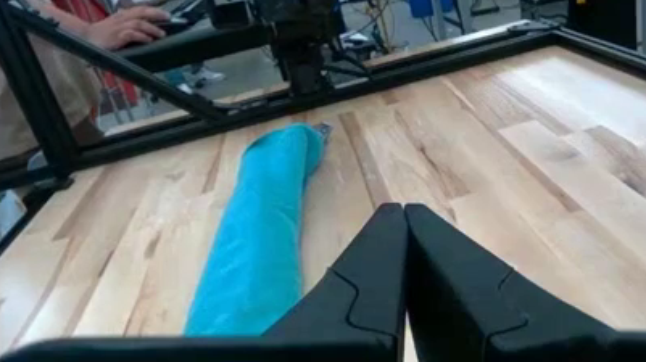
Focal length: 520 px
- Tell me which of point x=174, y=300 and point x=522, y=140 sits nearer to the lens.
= point x=174, y=300
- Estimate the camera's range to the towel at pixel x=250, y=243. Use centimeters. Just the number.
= 38.9
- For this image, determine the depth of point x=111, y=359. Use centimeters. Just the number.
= 3.6
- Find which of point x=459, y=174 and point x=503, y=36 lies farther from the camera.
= point x=503, y=36
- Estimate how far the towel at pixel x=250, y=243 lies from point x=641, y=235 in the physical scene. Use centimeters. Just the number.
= 27.4
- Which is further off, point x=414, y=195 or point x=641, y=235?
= point x=414, y=195
